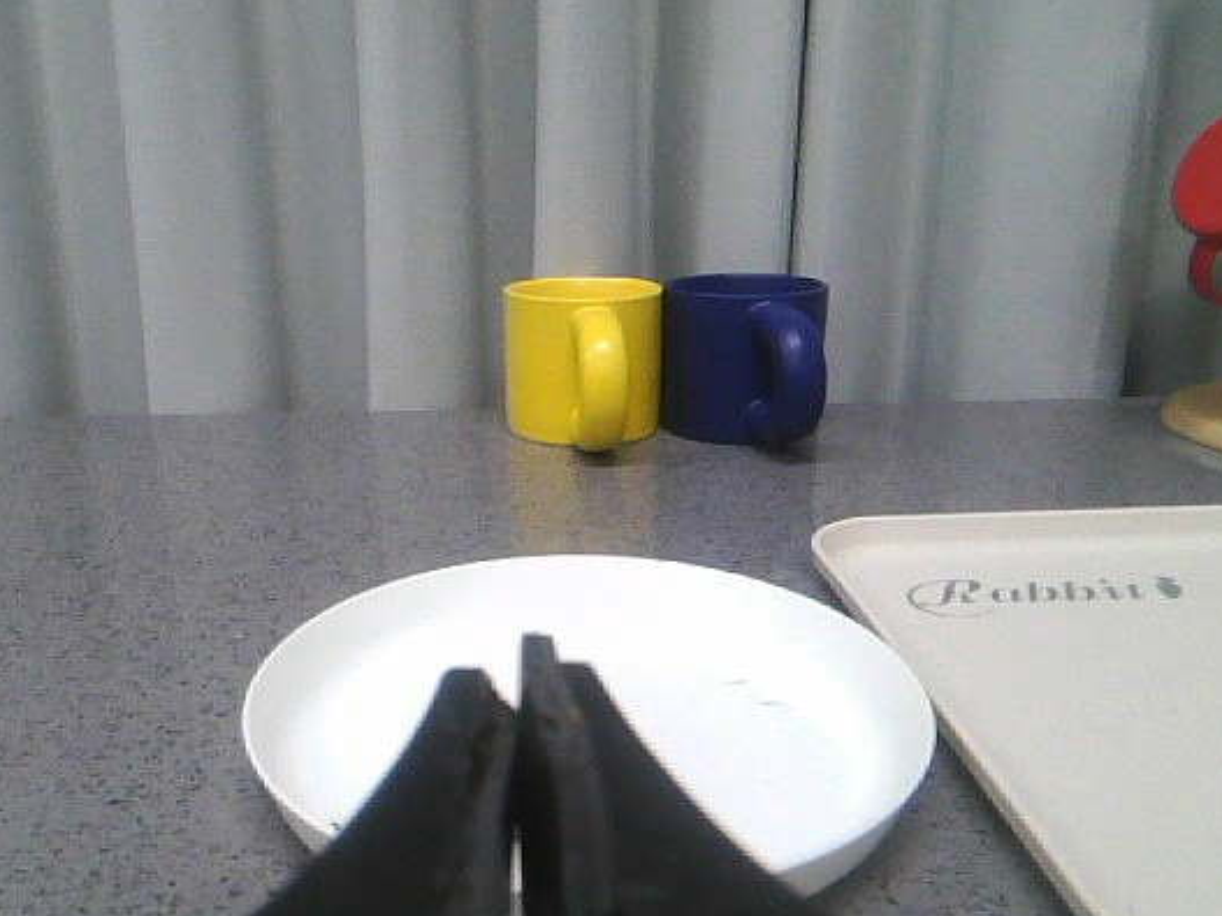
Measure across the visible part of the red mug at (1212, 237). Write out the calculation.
True size ≈ 8.5 cm
Edge pixels: (1212, 126), (1212, 300)
Size in the image = 300 − 126 = 174 px
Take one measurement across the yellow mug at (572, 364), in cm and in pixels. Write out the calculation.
True size ≈ 8.3 cm
Edge pixels: (506, 364), (659, 364)
Size in the image = 659 − 506 = 153 px
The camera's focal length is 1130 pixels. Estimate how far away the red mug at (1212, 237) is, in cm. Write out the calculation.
Distance from the camera = focal length × true size / size in the image = 1130 × 8.5 / 174 = 55.2 cm
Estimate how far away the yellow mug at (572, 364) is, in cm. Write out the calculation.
Distance from the camera = focal length × true size / size in the image = 1130 × 8.3 / 153 = 61.3 cm
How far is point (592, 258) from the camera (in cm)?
67.4
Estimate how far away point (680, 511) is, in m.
0.508
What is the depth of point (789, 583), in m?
0.430
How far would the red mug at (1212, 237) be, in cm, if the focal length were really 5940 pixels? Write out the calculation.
Distance from the camera = focal length × true size / size in the image = 5940 × 8.5 / 174 = 290.2 cm
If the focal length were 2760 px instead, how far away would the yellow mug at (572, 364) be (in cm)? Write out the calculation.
Distance from the camera = focal length × true size / size in the image = 2760 × 8.3 / 153 = 149.7 cm
